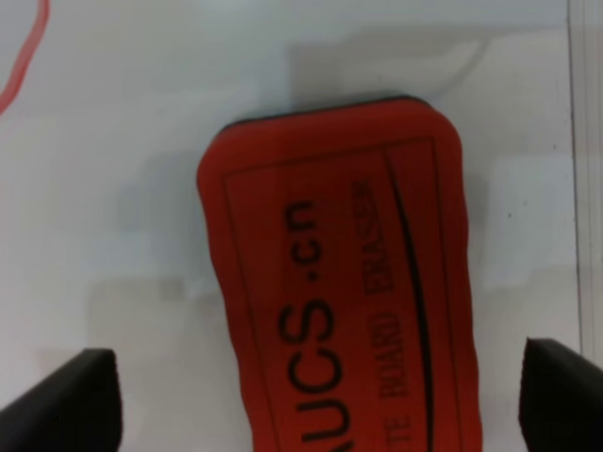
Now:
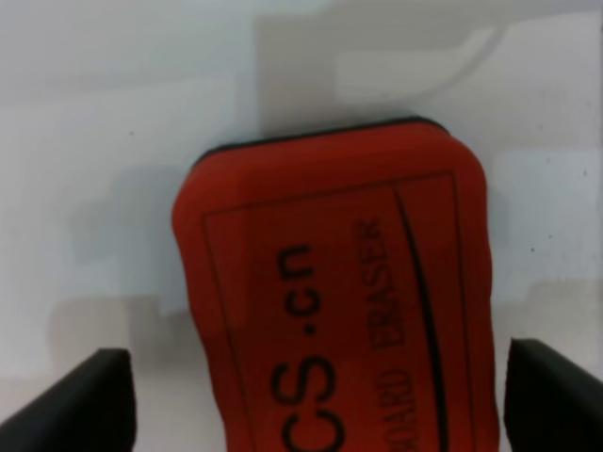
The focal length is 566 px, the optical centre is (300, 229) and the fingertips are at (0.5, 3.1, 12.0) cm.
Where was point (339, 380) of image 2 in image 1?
[337, 322]
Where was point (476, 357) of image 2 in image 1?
[453, 303]
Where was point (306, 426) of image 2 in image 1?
[309, 363]
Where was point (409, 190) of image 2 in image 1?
[396, 154]
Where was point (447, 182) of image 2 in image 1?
[427, 147]
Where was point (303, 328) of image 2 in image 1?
[307, 274]
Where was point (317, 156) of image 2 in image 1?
[321, 128]
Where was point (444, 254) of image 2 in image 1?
[425, 212]
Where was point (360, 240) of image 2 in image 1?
[355, 197]
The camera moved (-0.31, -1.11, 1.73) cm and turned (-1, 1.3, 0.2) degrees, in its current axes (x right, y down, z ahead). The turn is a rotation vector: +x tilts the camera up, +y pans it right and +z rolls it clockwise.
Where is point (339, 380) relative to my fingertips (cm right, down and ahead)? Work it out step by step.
Match in image 1: (337, 322)
Lens distortion: small
Corrected for the turn = (337, 322) rotated by (1, -1.3, -0.2) degrees = (324, 312)
Shift in y = 312 − 380 = -68 px
Pixels from centre = 312 − 229 = 83 px
Depth = (focal length × move down − pixels from centre × move ahead) / shift = (566 × (-1.11) − 83 × 1.73) / (-68) = (-628.26 − 143.59) / (-68) = -771.85 / (-68) = 11.4 cm
Right of the camera = (x − centre x) × depth / focal length = (339 − 300) × 11.4 / 566 = 0.8 cm
Down from the camera = (y − centre y) × depth / focal length = (380 − 229) × 11.4 / 566 = 3.0 cm
From the fingertips = (right, down, depth) − fingertips = (0.8, 3.0, 11.4) − (0.5, 3.1, 12.0) = (0.3, -0.1, -0.6) cm
If I closed now, would that point be between the fingertips? yes
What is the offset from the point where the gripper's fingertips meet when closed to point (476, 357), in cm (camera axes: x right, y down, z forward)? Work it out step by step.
Match in image 1: (453, 303)
Lens distortion: small
Corrected for the turn = (453, 303) rotated by (1, -1.3, -0.2) degrees = (439, 292)
Shift in y = 292 − 357 = -65 px
Pixels from centre = 292 − 229 = 63 px
Depth = (focal length × move down − pixels from centre × move ahead) / shift = (566 × (-1.11) − 63 × 1.73) / (-65) = (-628.26 − 108.99) / (-65) = -737.25 / (-65) = 11.3 cm
Right of the camera = (x − centre x) × depth / focal length = (476 − 300) × 11.3 / 566 = 3.5 cm
Down from the camera = (y − centre y) × depth / focal length = (357 − 229) × 11.3 / 566 = 2.6 cm
From the fingertips = (right, down, depth) − fingertips = (3.5, 2.6, 11.3) − (0.5, 3.1, 12.0) = (3.0, -0.5, -0.7) cm
If I closed now, would that point be between the fingertips? maybe
